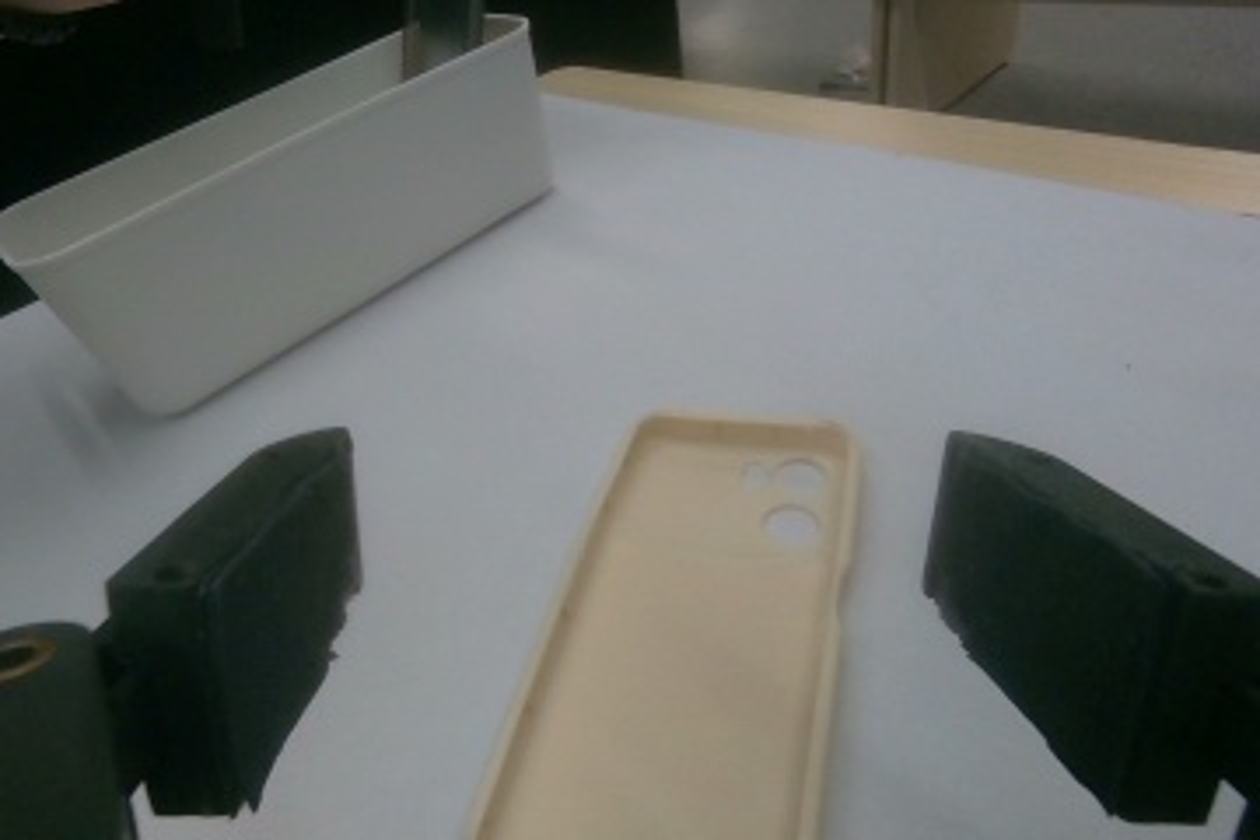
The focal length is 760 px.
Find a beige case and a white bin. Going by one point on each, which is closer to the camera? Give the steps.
Beige case: pixel (698, 610), depth ≈ 22.8 cm
White bin: pixel (288, 208), depth ≈ 35.3 cm
Depths: 22.8 < 35.3
Closer to the camera: beige case
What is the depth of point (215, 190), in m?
0.330
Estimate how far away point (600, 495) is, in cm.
26.1
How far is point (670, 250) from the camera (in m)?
0.382
